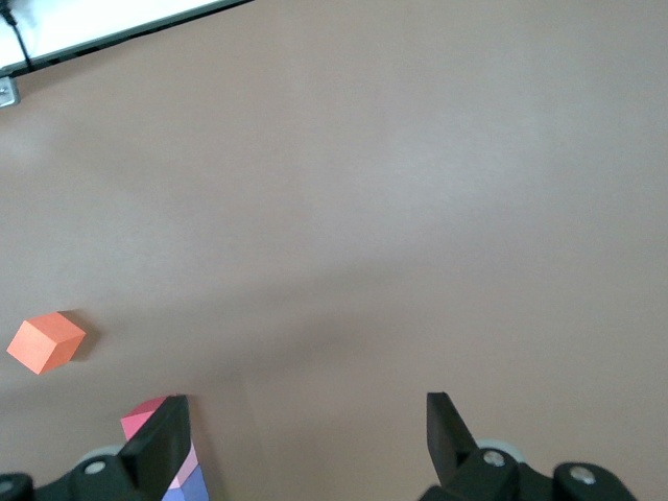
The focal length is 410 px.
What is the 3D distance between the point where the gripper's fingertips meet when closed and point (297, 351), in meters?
0.464

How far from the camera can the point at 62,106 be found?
621mm

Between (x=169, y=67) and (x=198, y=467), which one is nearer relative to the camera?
(x=169, y=67)

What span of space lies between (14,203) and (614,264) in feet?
3.006

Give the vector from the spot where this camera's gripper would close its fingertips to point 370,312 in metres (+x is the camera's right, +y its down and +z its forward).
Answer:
(0.060, 0.030, 0.434)

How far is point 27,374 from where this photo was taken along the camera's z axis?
0.673 metres

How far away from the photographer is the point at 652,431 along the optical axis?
1.860 ft

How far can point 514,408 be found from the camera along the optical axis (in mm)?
587

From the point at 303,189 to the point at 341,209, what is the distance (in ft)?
0.209

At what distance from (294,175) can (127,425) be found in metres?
0.432

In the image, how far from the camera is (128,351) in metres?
0.648

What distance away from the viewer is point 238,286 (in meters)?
0.617

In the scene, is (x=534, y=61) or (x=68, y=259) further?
(x=68, y=259)

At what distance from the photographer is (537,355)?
57.6 centimetres

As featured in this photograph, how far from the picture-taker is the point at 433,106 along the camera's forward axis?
1.830 feet

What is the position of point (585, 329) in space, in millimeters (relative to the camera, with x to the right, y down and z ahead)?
(350, 109, 564)

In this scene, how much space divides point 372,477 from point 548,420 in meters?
0.277

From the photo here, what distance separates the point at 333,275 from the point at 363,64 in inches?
11.89

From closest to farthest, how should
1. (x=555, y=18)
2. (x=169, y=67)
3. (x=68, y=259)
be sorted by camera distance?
(x=555, y=18) < (x=169, y=67) < (x=68, y=259)

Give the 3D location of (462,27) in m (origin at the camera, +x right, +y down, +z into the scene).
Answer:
(0.171, -0.304, 0.542)

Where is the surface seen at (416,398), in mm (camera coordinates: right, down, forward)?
(120, 218, 602)

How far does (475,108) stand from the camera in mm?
553

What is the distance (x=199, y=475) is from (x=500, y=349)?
51.1 centimetres

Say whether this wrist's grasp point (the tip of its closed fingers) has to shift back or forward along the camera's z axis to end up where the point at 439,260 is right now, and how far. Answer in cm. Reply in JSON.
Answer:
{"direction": "forward", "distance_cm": 41.5}

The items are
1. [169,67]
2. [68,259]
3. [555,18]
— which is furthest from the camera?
[68,259]

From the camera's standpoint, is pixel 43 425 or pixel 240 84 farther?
pixel 43 425

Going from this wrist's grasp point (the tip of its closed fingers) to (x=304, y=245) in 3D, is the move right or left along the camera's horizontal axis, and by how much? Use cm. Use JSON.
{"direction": "left", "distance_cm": 3.7}
